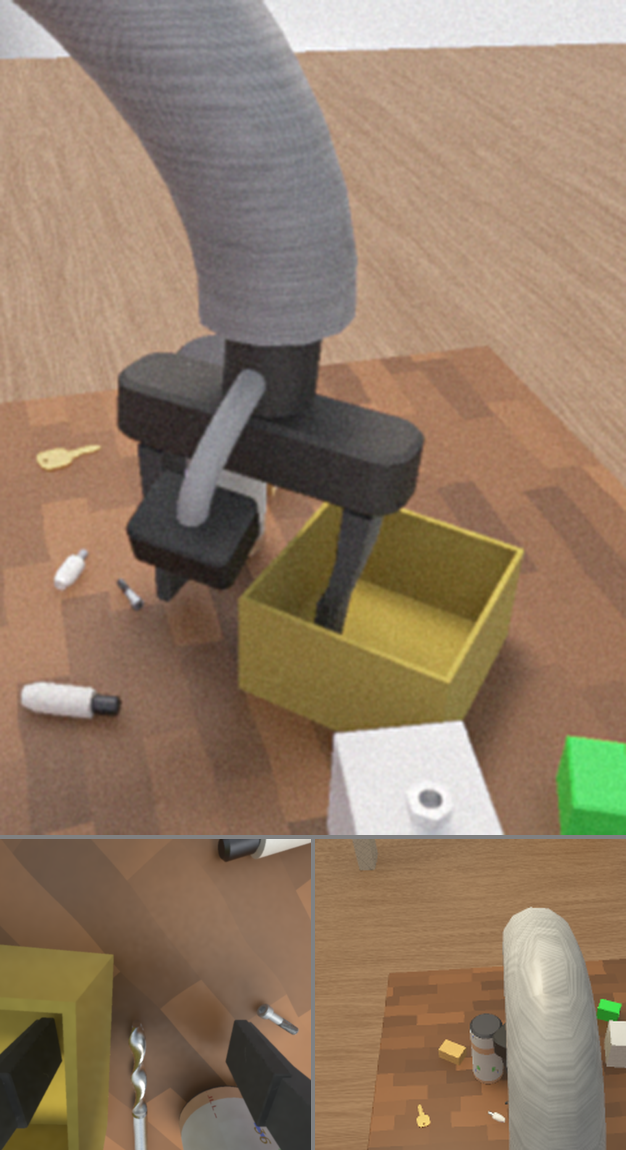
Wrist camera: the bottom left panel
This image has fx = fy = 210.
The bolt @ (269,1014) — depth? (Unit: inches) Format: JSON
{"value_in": 4.2}

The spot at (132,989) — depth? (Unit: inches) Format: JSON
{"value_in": 4.2}

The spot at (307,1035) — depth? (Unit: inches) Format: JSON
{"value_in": 4.8}

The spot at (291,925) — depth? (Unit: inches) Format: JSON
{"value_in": 4.0}

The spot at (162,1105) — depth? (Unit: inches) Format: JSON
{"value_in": 5.3}

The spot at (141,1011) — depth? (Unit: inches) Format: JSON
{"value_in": 4.4}

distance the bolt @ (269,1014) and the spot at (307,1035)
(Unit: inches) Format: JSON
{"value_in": 1.4}

